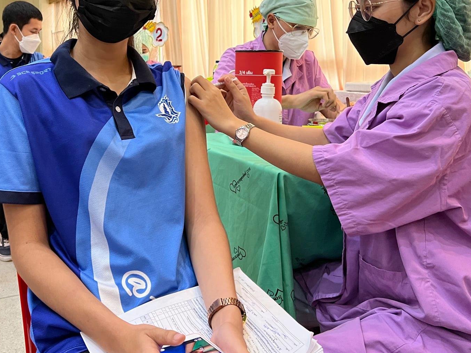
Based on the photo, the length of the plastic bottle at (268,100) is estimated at 12cm.
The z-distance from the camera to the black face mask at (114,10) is 121cm.
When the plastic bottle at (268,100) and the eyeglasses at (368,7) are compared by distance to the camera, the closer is the eyeglasses.
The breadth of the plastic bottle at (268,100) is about 6cm.
